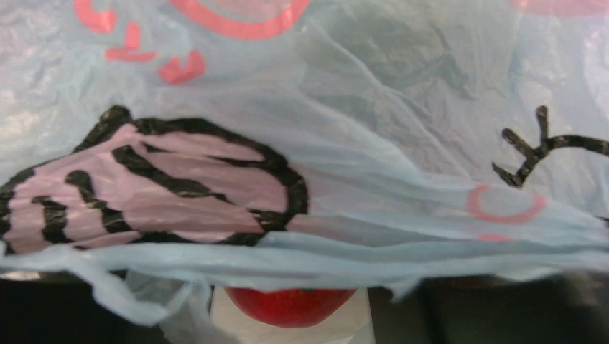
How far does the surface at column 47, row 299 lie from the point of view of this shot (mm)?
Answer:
40 millimeters
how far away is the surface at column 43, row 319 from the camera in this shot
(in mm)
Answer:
40 millimeters
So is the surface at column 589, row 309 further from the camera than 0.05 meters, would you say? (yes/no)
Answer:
no
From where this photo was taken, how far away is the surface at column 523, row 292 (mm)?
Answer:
32 millimeters
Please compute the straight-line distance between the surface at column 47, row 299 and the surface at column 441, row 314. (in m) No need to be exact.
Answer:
0.06 meters
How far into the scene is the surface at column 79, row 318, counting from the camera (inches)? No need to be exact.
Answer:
2 inches
